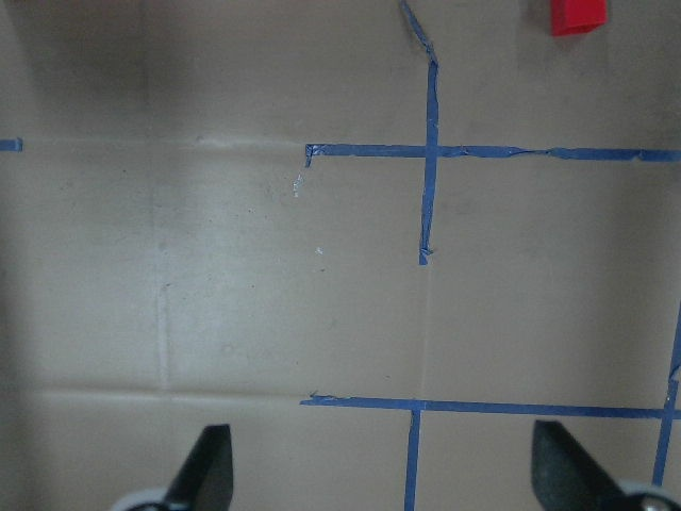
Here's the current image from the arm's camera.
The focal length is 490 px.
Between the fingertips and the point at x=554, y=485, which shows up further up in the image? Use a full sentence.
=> In the image, the fingertips appear further up.
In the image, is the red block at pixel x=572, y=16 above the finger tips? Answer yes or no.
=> Yes.
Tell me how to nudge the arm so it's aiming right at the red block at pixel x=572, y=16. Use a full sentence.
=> Aiming the tool tip at the red block at pixel x=572, y=16 without moving forward requires 16.5 cm right and 21.6 cm up.
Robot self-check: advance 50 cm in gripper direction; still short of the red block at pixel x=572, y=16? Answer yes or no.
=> No
